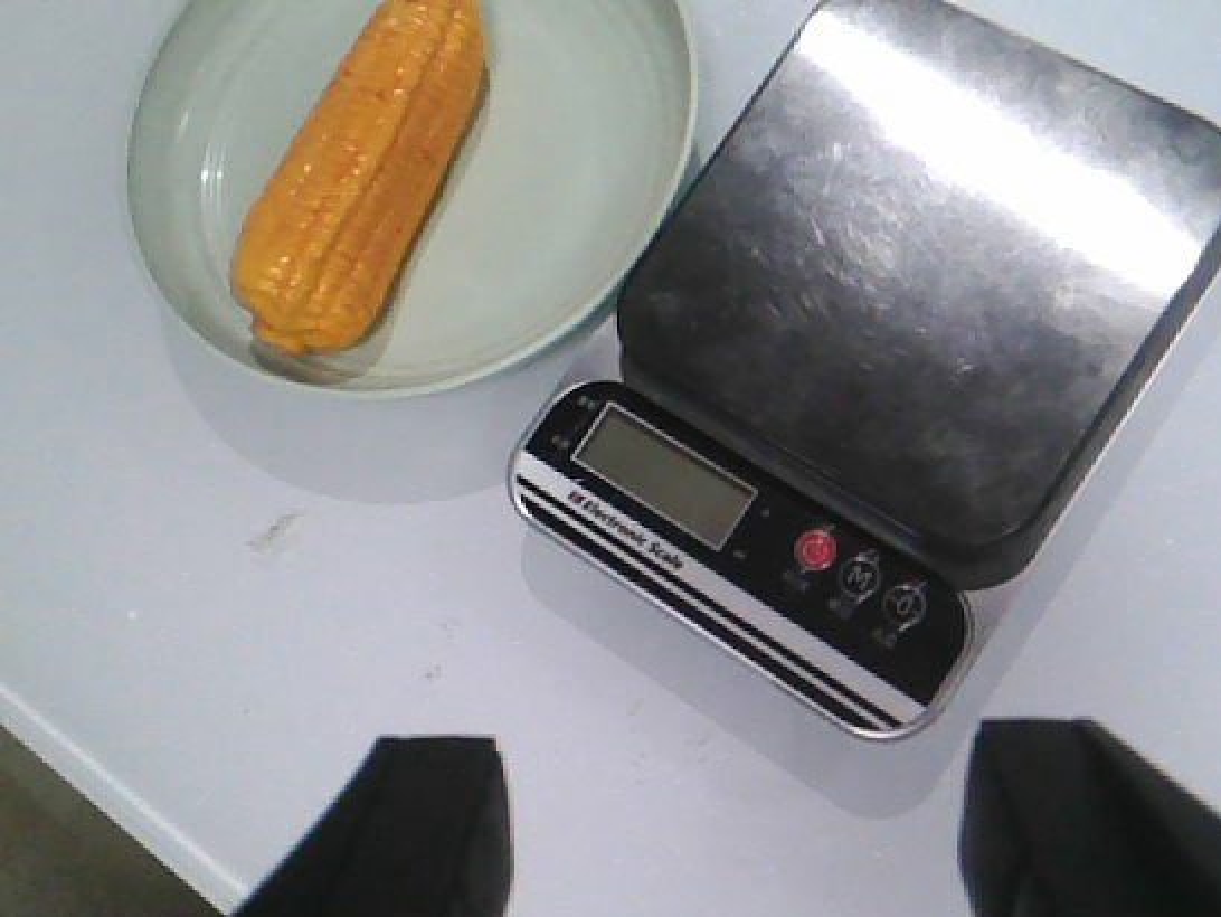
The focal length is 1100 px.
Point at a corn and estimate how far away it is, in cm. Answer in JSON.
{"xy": [336, 222], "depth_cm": 33.8}
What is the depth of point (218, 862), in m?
0.336
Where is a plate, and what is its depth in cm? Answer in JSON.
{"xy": [569, 168], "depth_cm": 37.5}
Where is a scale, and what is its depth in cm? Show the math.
Location: (902, 312)
Opposite edges: (697, 627), (1066, 59)
Apparent size = √((1066 − 697)² + (627 − 59)²) = 677 px
Physical size ≈ 19.5 cm
Depth = focal length × physical size ÷ apparent size = 1100 × 19.5 ÷ 677 = 31.7 cm
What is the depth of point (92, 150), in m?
0.416
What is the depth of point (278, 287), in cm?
33.4
